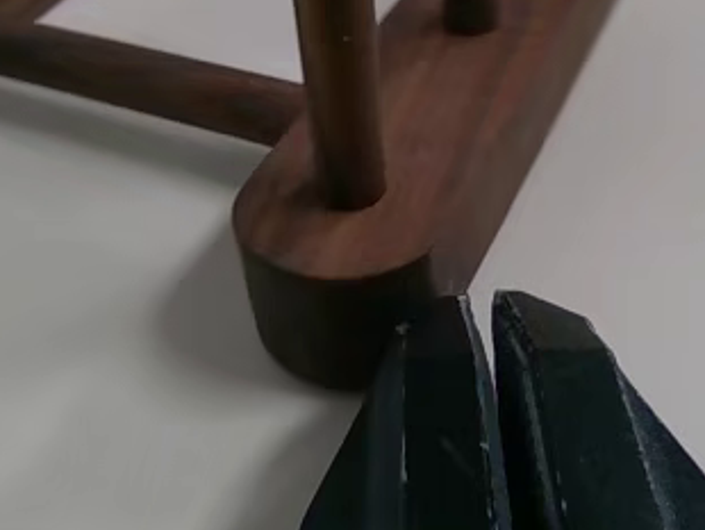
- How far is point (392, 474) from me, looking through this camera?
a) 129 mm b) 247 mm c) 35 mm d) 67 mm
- d)
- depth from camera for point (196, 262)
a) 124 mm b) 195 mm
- a)
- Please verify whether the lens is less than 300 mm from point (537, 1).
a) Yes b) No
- a)
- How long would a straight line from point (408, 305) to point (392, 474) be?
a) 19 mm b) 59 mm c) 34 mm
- c)
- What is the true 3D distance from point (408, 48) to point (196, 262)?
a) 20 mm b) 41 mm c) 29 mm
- b)
